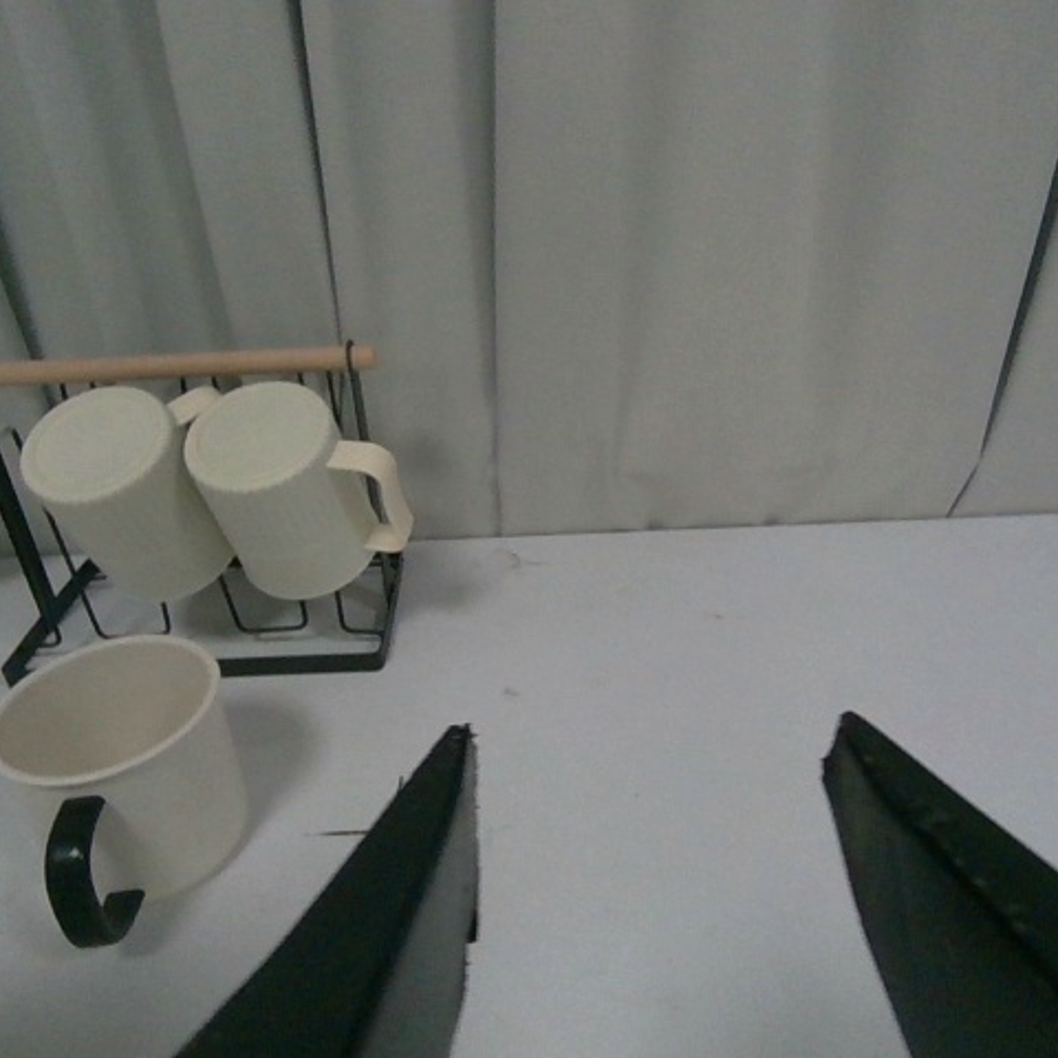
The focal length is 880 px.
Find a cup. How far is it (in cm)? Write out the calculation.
Position in the image: (111, 737)
Edges: (77, 653), (180, 892)
Size in pixels = √((180 - 77)² + (892 - 653)²) = 260 px
Physical size ≈ 11.7 cm
Distance from the camera = focal length × physical size / size in pixels = 880 × 11.7 / 260 = 39.6 cm
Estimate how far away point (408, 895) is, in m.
0.071
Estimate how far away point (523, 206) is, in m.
0.491
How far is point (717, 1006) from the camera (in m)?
0.338
